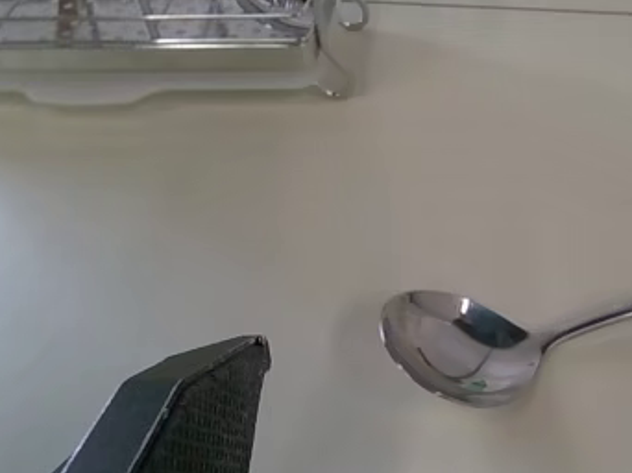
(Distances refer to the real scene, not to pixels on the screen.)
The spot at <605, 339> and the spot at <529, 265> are 35mm apart.
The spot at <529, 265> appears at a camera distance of 224mm.
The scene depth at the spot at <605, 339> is 200mm.
